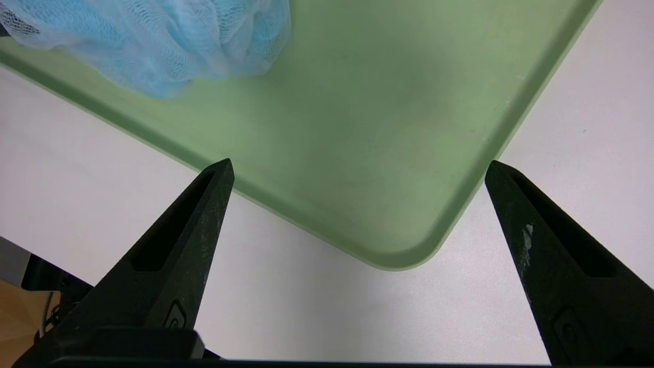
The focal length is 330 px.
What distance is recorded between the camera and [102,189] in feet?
0.845

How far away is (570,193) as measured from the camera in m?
0.214

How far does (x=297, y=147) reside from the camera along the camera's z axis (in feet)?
0.751

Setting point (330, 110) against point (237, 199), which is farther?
point (237, 199)

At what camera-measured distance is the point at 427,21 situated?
0.664ft

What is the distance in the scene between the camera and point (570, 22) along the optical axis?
19.1cm

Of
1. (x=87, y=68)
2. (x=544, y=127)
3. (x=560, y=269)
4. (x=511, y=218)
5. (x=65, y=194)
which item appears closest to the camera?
(x=560, y=269)

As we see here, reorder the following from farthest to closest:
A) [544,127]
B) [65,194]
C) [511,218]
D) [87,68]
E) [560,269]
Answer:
[65,194] → [87,68] → [544,127] → [511,218] → [560,269]

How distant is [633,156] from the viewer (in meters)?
0.205

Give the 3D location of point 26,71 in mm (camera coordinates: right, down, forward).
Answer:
(-223, -84, 241)

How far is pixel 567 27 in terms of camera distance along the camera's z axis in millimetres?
192

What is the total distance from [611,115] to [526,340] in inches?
6.41

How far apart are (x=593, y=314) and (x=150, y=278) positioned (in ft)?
0.292

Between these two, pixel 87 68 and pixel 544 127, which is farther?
pixel 87 68

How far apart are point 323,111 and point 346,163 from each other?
0.126 feet

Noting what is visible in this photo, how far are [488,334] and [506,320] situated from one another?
0.017m

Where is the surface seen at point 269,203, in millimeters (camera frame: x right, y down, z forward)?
(-43, 13, 239)

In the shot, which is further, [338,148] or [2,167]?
[2,167]

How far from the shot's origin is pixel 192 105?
23.2 cm

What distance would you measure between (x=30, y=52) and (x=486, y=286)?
0.369 m

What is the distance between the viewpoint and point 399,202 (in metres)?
0.227

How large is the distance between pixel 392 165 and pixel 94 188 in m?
0.230

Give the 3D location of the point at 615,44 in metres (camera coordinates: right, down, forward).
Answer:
(0.169, -0.084, 0.194)
